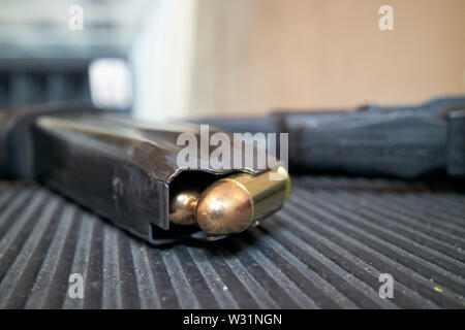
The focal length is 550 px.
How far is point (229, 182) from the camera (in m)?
0.092
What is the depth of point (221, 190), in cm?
9.1
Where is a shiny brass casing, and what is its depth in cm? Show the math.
Position in the image: (241, 200)
Endpoints: (196, 220), (289, 179)
Span in the image = √((289 − 196)² + (220 − 179)²) = 102 px
True span ≈ 1.7 cm
Depth = focal length × true span ÷ span in the image = 550 × 1.7 ÷ 102 = 9.2 cm
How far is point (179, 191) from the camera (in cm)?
9.5
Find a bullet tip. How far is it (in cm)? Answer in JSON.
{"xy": [224, 208], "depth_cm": 8.9}
